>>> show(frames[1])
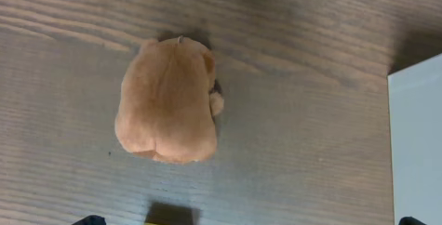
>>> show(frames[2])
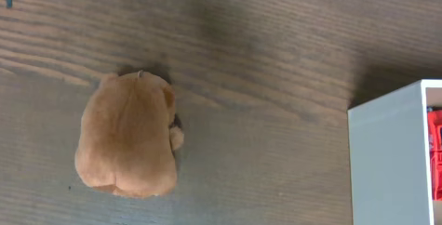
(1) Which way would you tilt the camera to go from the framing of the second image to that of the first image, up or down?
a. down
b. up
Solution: a. down
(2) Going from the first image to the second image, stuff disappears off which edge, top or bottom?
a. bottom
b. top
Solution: a. bottom
